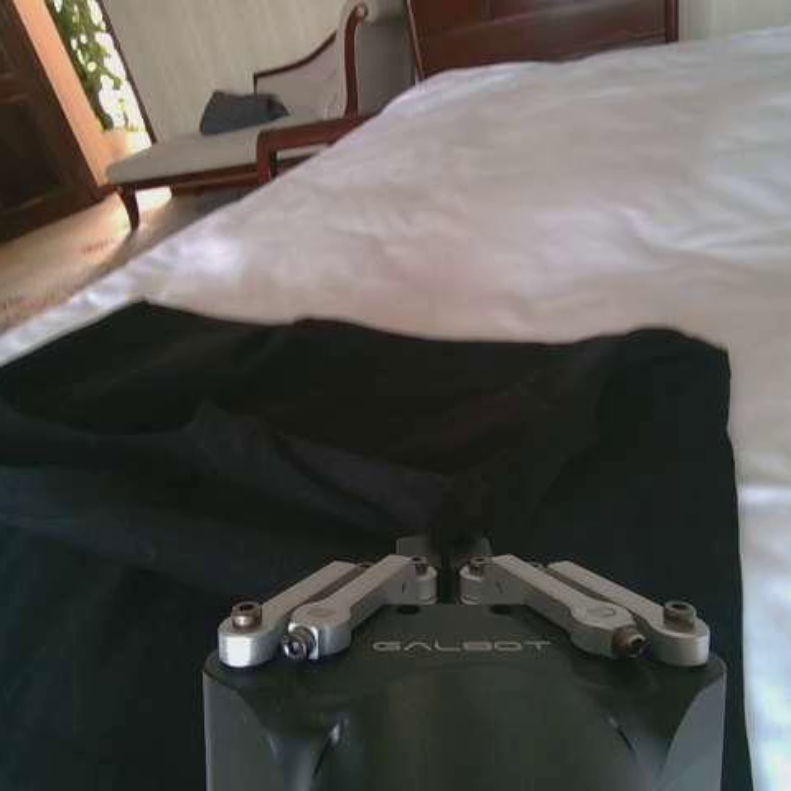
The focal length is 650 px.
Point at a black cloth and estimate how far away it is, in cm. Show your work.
Position in the image: (229, 111)
Endpoints: (205, 112), (287, 112)
Size in the image = 287 - 205 = 82 px
Actual size: about 45.5 cm
Distance = focal length * actual size / size in the image = 650 * 45.5 / 82 = 360.7 cm
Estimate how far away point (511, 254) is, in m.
0.578
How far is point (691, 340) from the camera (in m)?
0.367
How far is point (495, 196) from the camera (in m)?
0.696
